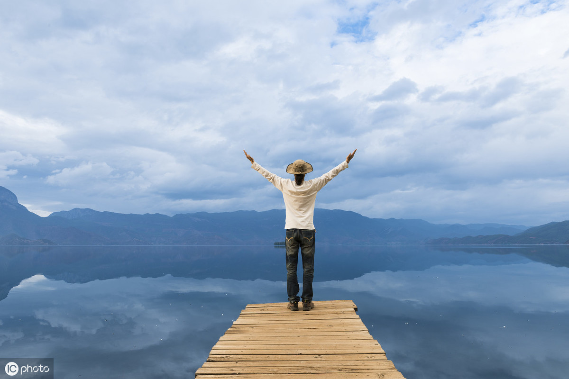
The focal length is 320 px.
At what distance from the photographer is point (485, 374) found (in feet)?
45.5

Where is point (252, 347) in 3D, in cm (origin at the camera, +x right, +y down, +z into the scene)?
(-64, 318, 634)

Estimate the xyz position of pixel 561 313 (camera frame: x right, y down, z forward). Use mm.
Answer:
(20454, 9167, 23328)

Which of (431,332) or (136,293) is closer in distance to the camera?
(431,332)

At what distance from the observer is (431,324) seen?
2088 cm

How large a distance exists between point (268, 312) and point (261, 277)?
1416 inches

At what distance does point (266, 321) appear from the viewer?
8406 mm

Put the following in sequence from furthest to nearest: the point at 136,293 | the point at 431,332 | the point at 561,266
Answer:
the point at 561,266, the point at 136,293, the point at 431,332

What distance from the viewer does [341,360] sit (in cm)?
567

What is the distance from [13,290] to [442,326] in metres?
43.2

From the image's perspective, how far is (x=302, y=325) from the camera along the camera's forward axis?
25.8 ft

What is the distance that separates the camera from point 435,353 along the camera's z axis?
16.1 m

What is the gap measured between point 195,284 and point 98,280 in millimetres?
16064

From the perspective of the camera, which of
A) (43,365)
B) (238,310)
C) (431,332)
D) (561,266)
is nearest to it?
(43,365)

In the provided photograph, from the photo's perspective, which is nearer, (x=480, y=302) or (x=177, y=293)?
(x=480, y=302)

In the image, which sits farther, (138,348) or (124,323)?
(124,323)

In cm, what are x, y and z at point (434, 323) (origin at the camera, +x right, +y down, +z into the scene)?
(1003, 895, 2109)

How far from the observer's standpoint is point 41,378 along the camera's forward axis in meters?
14.1

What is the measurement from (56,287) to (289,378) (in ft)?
141

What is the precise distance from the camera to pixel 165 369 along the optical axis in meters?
14.7

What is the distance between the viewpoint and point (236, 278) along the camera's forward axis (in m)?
43.2

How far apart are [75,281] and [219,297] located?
86.7 ft

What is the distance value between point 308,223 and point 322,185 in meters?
1.18
